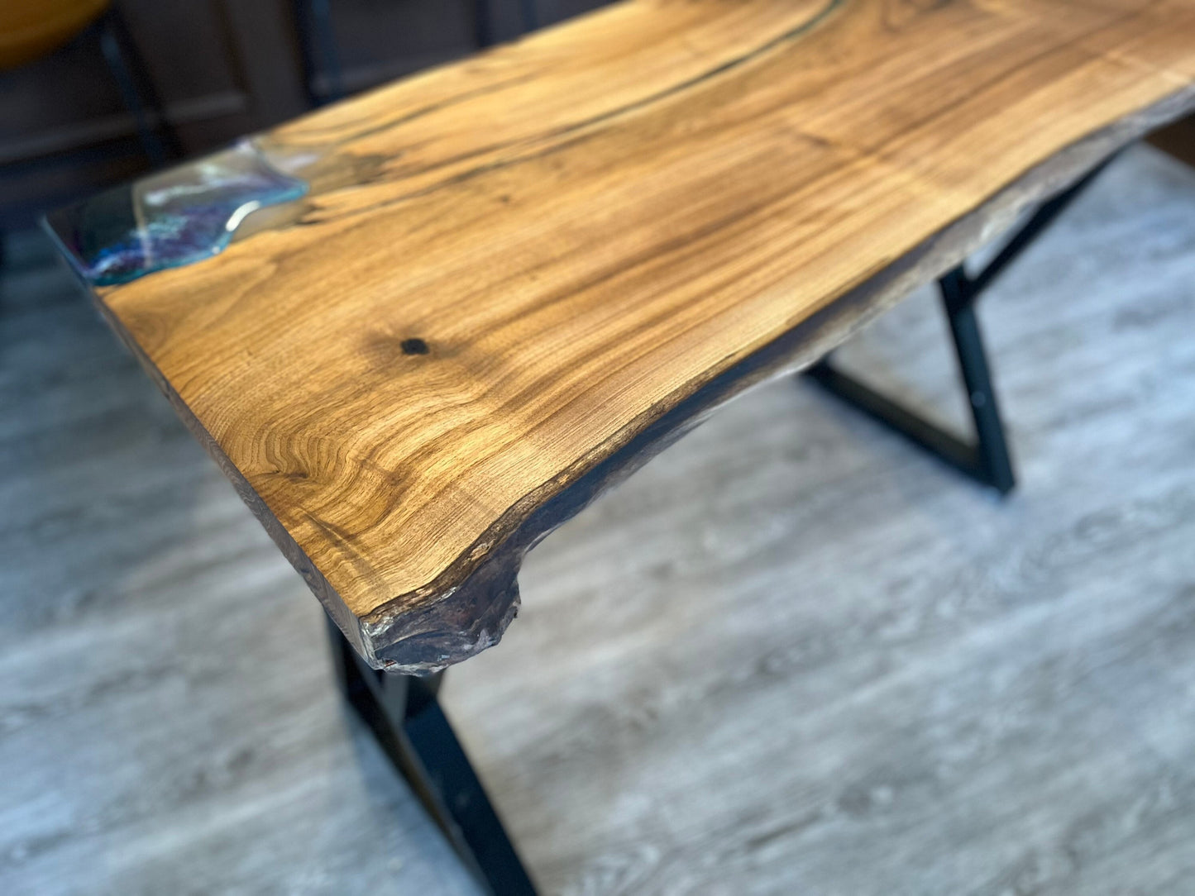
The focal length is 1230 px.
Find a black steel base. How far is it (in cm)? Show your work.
Pixel: (971, 368)
Edges: (920, 447), (1102, 165)
Apparent size = √((1102 − 920)² + (447 − 165)²) = 336 px
Actual size ≈ 50.0 cm
Depth = focal length × actual size / apparent size = 1230 × 50.0 / 336 = 183.0 cm
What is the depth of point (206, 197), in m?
1.35
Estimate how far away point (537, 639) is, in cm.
170.4
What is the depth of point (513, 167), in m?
1.38
